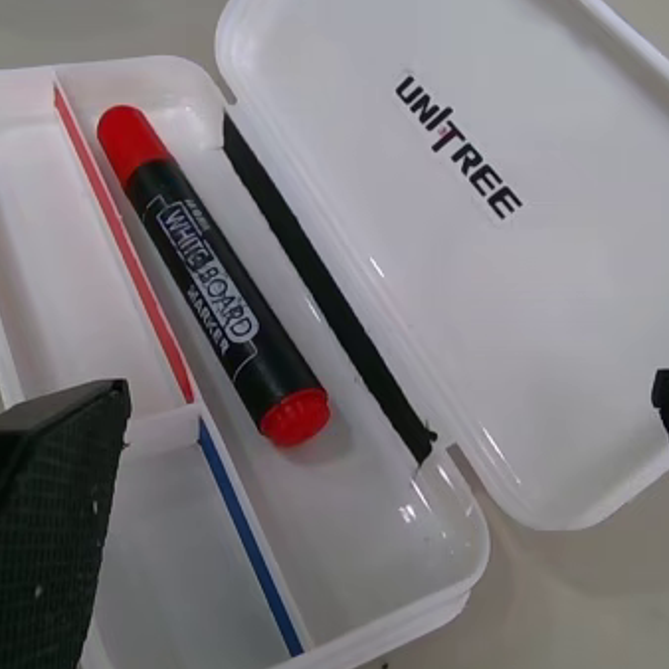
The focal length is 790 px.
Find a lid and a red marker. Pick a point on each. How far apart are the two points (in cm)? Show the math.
Lid: at (545, 222), depth ≈ 17.9 cm
Red marker: at (280, 390), depth ≈ 18.2 cm
Gap across the image ≈ 7.2 cm
Depth gap = 18.2 - 17.9 = 0.3 cm
Distance = √(gap across the image² + depth gap²) = √(7.2² + 0.3²) = 7.2 cm
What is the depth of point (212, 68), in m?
0.288
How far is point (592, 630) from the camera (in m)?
0.173
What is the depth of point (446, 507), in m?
0.185
